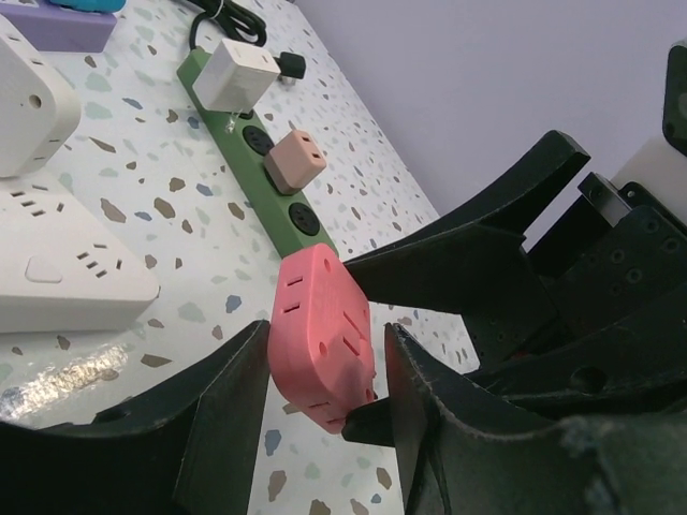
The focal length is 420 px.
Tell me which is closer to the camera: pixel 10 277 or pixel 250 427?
pixel 250 427

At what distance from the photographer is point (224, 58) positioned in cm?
33.8

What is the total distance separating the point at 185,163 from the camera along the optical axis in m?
0.355

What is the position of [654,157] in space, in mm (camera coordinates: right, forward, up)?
(117, 159, 40)

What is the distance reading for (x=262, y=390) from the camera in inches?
5.11

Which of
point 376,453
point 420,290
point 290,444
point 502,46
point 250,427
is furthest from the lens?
point 502,46

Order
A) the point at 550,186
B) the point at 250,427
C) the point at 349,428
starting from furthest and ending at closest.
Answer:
1. the point at 550,186
2. the point at 349,428
3. the point at 250,427

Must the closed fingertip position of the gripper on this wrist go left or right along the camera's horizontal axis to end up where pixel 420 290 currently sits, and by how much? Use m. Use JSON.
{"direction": "right", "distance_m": 0.042}

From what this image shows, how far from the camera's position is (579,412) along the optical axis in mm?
124

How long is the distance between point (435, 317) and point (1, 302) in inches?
18.49

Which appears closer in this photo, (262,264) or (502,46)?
(262,264)

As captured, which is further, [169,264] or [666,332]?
[169,264]

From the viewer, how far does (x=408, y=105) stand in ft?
2.619

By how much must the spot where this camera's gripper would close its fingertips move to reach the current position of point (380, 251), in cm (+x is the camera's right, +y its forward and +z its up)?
(2.2, 4.0, 2.9)

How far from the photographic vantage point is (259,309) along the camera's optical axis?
13.13 inches

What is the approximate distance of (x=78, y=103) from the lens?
19.5 centimetres

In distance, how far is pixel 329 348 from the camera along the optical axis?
14.4 centimetres

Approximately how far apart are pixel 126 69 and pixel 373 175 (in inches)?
14.69

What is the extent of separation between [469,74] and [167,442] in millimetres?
804

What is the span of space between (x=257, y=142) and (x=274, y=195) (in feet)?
0.201

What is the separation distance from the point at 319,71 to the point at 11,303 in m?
0.647

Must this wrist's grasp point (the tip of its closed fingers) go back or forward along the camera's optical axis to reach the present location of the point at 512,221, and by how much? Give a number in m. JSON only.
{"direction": "forward", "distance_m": 0.036}

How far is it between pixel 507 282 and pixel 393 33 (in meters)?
0.727

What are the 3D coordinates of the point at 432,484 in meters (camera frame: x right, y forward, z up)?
(0.014, 0.069, -0.037)

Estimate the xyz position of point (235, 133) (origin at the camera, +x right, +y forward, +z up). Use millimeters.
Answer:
(-106, 386, 118)

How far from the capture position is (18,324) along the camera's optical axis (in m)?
0.189

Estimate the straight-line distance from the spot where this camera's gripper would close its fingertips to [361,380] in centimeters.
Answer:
2.7
